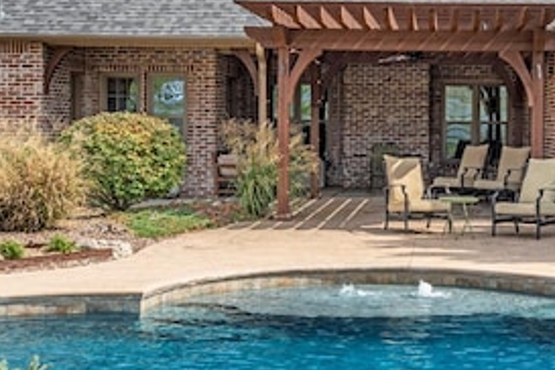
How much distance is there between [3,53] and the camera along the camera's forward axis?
1649 centimetres

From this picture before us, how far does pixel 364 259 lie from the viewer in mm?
9947

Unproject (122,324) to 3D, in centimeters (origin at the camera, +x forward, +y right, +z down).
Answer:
(815, -132, 121)

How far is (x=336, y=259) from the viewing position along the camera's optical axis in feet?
32.7

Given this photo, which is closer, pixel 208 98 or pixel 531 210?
pixel 531 210

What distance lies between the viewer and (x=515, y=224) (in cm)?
1251

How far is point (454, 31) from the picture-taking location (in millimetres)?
13093

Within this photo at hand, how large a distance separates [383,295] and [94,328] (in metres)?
2.73

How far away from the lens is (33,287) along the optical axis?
8.79 m

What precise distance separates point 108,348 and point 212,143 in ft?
31.8

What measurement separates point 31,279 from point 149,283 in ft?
4.18

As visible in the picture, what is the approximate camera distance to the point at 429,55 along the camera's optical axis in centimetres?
1808

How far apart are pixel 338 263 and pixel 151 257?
231cm

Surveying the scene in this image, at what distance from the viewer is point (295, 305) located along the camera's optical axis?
28.3 ft

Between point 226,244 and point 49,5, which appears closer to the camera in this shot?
point 226,244

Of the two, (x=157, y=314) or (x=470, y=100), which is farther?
(x=470, y=100)

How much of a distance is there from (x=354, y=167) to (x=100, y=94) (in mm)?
5288

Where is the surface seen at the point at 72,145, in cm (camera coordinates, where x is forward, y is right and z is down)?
(1292, -281, -56)

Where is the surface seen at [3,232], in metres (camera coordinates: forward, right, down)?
(12.17, -3.48, 0.60)

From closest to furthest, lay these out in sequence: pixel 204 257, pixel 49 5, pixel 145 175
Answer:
1. pixel 204 257
2. pixel 145 175
3. pixel 49 5

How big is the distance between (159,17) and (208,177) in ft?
10.0

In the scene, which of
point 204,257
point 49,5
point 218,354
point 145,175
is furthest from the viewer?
point 49,5

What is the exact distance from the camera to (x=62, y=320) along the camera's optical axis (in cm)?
831
